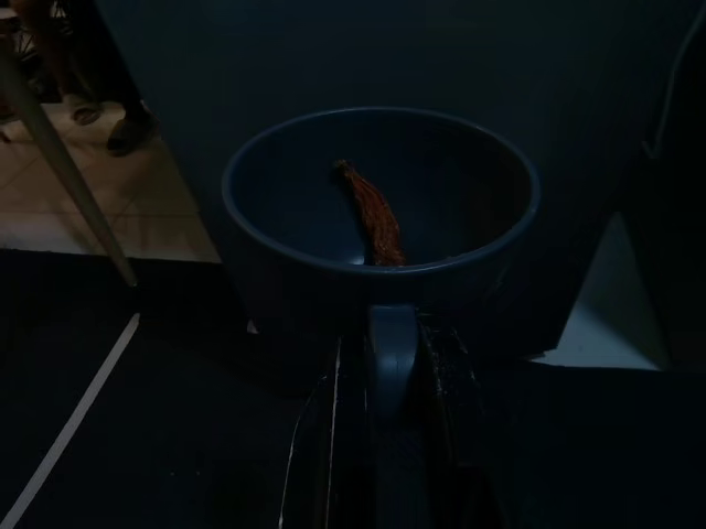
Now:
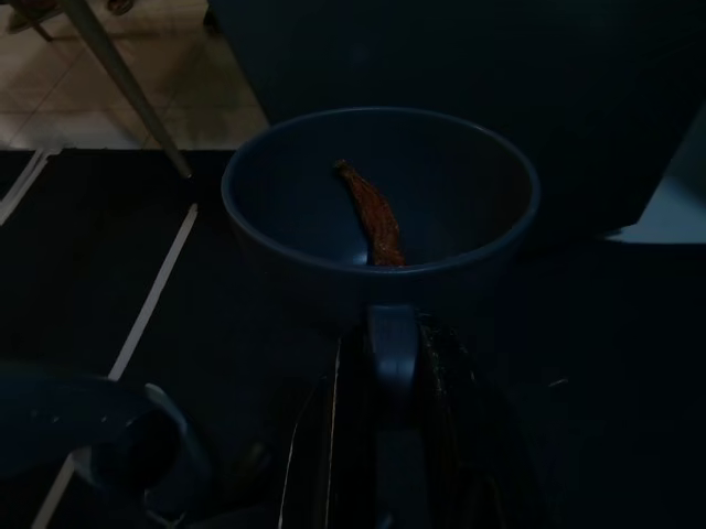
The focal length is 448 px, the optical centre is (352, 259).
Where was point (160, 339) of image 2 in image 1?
[78, 463]
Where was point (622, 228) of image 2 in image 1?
[545, 352]
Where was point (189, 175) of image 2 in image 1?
[134, 284]
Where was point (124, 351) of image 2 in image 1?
[31, 477]
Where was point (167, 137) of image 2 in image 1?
[114, 243]
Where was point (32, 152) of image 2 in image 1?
out of view
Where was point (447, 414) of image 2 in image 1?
on the gripper
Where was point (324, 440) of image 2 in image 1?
on the gripper
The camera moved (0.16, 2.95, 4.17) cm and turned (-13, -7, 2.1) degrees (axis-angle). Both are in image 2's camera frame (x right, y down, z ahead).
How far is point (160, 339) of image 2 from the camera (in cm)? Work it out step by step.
Match in image 1: (78, 463)
Lens distortion: small
Without the rotation = (78, 463) rotated by (13, 7, -2.1) degrees = (169, 349)
Parallax in y = 349 - 339 = 10 px
Pixels from centre = 349 - 259 = 90 px
Depth = (focal length * move down - pixels from centre * move ahead) / parallax = (448 * 2.95 - 90 * 4.17) / 10 = (1321.6 - 375.3) / 10 = 946.3 / 10 = 94.6 cm
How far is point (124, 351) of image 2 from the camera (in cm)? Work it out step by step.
Match in image 1: (31, 477)
Lens distortion: small
Without the rotation = (31, 477) rotated by (13, 7, -2.1) degrees = (133, 360)
Parallax in x = 133 - 124 = 9 px, too small to triangulate
Depth: about 94.0 cm
